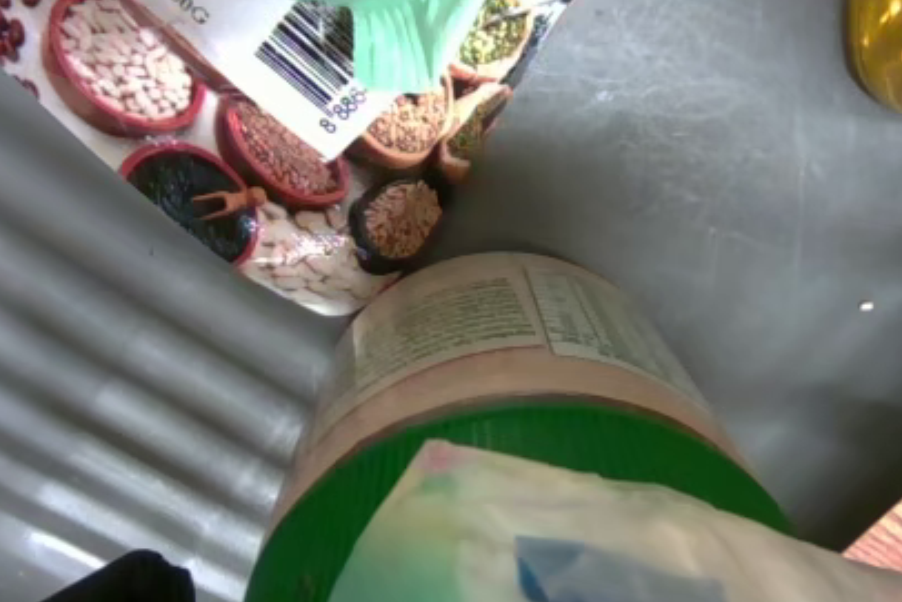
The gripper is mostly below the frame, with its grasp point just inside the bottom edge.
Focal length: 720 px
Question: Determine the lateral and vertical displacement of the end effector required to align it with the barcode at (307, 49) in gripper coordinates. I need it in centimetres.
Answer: 2.2 centimetres to the left, then 6.4 centimetres up.

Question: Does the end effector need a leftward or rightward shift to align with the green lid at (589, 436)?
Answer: Right.

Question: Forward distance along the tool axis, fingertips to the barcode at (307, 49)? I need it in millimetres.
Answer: 30 millimetres.

